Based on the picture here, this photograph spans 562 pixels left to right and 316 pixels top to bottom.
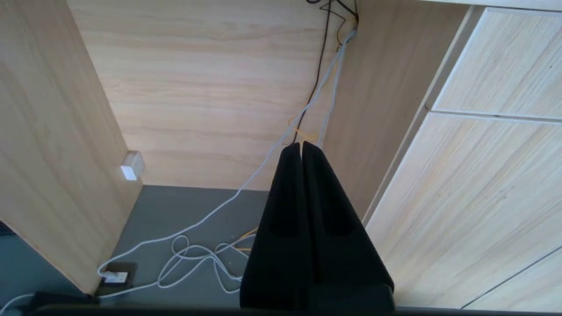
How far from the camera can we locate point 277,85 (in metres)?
0.891

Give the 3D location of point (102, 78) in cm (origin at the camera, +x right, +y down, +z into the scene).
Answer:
(-54.1, -26.6, 88.6)

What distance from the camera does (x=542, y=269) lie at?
69.4 centimetres

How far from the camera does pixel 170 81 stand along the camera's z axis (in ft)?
2.908

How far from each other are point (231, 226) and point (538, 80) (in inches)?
39.39

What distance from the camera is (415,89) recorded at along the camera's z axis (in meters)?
0.422

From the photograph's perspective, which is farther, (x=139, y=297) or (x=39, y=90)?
(x=139, y=297)

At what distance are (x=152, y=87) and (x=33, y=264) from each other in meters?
0.736

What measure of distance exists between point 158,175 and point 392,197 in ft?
3.231

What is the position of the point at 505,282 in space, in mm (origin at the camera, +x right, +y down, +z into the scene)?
(553, 285, 732)

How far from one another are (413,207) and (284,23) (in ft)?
1.798

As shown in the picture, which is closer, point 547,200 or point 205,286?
point 547,200

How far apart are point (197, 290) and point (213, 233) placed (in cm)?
20.8

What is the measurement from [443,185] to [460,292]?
1.445 ft

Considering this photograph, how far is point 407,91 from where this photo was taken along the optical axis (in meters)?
0.443

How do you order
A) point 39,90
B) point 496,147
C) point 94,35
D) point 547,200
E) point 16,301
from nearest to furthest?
point 496,147
point 547,200
point 39,90
point 94,35
point 16,301

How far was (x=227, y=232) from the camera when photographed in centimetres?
113.1

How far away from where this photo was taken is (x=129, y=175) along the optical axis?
3.520 feet

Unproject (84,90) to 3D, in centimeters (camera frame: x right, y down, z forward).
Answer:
(-55.7, -21.5, 83.1)

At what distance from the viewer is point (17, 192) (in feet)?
2.141

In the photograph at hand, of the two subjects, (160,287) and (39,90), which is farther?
(160,287)

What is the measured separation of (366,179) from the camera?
594mm

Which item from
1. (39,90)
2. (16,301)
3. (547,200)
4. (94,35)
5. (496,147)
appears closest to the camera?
(496,147)
